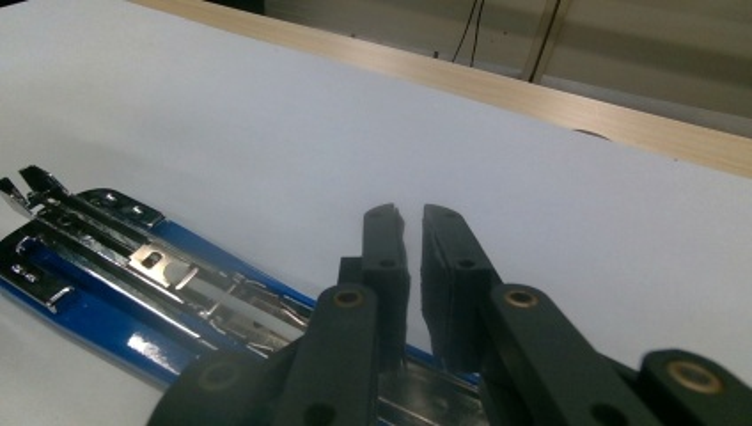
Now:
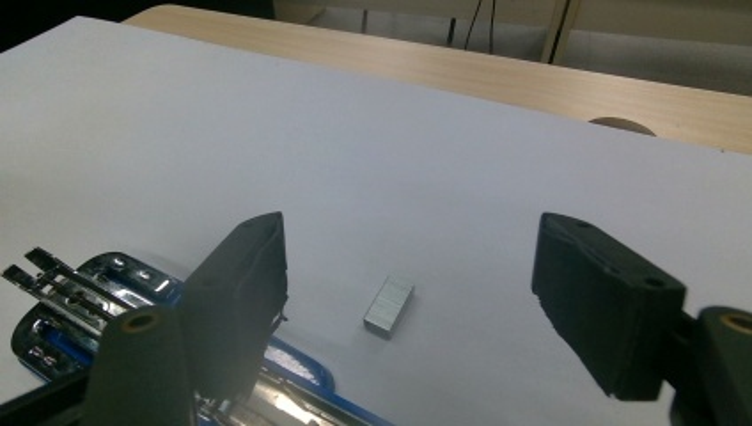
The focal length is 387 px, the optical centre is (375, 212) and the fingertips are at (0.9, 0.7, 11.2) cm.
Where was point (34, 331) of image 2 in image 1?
[17, 250]
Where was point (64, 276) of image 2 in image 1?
[56, 199]
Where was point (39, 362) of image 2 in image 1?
[21, 279]
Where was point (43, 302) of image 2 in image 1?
[34, 218]
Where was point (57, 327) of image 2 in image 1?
[46, 244]
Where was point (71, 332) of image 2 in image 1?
[60, 249]
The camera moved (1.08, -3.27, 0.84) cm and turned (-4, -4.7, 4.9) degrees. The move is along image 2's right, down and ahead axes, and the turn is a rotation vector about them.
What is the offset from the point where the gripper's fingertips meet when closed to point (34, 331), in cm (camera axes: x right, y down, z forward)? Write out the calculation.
Match in image 1: (17, 250)
Lens distortion: small
Corrected for the turn = (17, 250) rotated by (4, 4.7, -4.9) degrees = (77, 248)
Parallax in y = 248 - 331 = -83 px
Pixels from centre = 248 - 212 = 36 px
Depth = (focal length * move down - pixels from centre * move ahead) / parallax = (387 * (-3.27) - 36 * 0.84) / (-83) = (-1265.49 - 30.24) / (-83) = -1295.73 / (-83) = 15.6 cm
Right of the camera ~ -13.9 cm
Down from the camera ~ 4.9 cm
From the fingertips = (right, down, depth) - fingertips = (-13.9, 4.9, 15.6) - (0.9, 0.7, 11.2) = (-14.8, 4.2, 4.4) cm
Would closing now pinch that exact spot? no
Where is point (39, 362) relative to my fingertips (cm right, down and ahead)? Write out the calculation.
Match in image 1: (21, 279)
Lens distortion: small
Corrected for the turn = (21, 279) rotated by (4, 4.7, -4.9) degrees = (84, 274)
Parallax in y = 274 - 362 = -88 px
Pixels from centre = 274 - 212 = 62 px
Depth = (focal length * move down - pixels from centre * move ahead) / parallax = (387 * (-3.27) - 62 * 0.84) / (-88) = (-1265.49 - 52.08) / (-88) = -1317.57 / (-88) = 15.0 cm
Right of the camera = (x - centre x) * depth / focal length = (39 - 375) * 15.0 / 387 = -13.0 cm
Down from the camera = (y - centre y) * depth / focal length = (362 - 212) * 15.0 / 387 = 5.8 cm
From the fingertips = (right, down, depth) - fingertips = (-13.0, 5.8, 15.0) - (0.9, 0.7, 11.2) = (-13.9, 5.1, 3.8) cm
Would closing now pinch that exact spot? no
